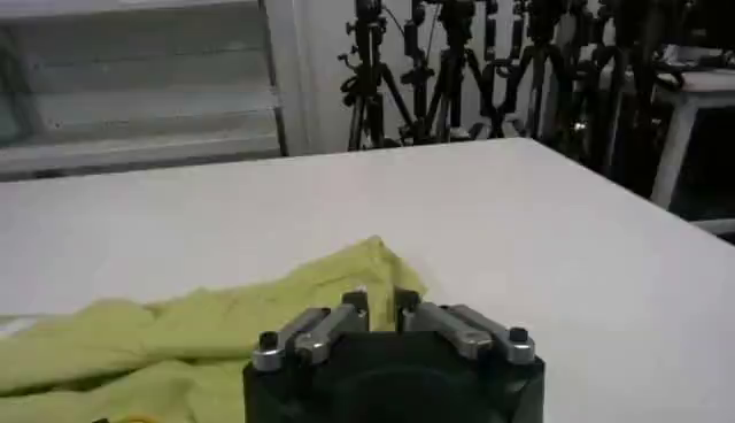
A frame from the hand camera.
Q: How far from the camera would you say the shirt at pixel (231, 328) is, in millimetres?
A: 257mm.
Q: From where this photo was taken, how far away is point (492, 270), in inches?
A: 11.9in.
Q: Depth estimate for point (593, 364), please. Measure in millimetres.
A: The depth is 213mm.
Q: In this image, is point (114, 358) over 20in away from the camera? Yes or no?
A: No.
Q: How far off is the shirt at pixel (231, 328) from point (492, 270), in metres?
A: Roughly 0.200m in a straight line.
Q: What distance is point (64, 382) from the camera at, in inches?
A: Roughly 8.9in.
